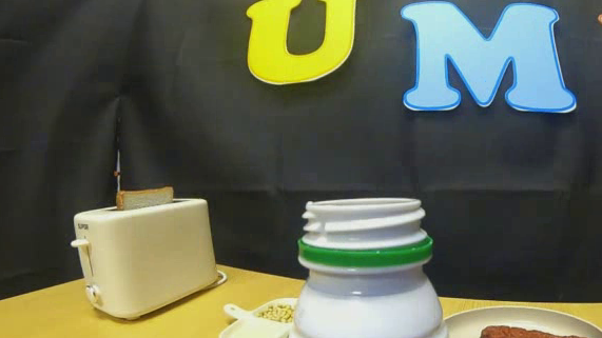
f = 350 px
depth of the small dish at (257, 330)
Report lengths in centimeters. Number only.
35.1
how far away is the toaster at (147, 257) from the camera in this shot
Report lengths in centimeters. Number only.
45.5
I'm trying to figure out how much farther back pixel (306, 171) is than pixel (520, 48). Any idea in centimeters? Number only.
20.5
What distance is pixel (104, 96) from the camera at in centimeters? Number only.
104.7
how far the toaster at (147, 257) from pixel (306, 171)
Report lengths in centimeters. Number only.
40.0
